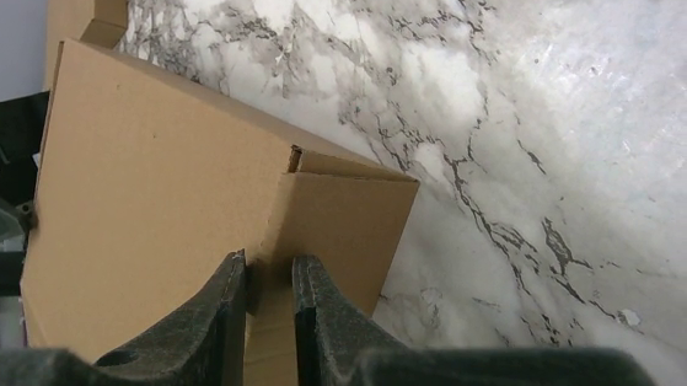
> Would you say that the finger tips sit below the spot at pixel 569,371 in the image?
No.
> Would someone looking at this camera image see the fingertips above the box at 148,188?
No.
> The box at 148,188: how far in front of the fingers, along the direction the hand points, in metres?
0.056 metres along the approach axis.
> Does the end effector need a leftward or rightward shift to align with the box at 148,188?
Hmm, left.
